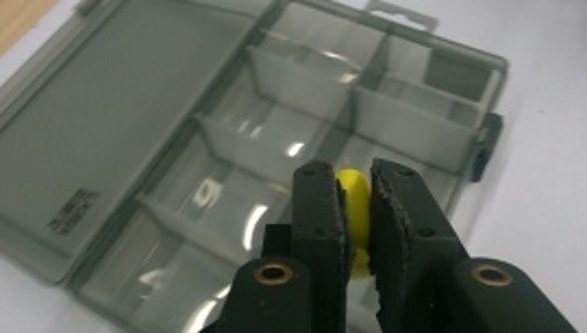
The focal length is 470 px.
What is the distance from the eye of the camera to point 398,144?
0.257 m

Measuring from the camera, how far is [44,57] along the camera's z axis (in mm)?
312

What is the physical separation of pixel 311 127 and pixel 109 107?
12.4 cm

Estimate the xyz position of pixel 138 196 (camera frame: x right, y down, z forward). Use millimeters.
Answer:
(-71, 14, 219)

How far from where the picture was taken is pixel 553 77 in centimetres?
28.1

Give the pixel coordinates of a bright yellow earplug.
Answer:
[351,201]

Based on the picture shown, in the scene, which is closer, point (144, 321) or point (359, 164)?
point (144, 321)

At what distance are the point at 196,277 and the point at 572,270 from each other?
0.186 meters

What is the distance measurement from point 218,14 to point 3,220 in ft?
0.577

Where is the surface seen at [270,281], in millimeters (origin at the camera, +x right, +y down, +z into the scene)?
(-3, 17, 69)

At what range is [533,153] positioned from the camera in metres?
0.258

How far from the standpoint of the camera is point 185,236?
0.776 ft

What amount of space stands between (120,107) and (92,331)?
13.0 centimetres

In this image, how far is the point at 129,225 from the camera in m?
0.219

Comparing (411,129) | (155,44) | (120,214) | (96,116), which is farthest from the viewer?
(155,44)

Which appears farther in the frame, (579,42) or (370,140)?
(579,42)

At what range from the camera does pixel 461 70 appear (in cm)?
25.2

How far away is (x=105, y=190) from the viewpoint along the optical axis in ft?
0.805
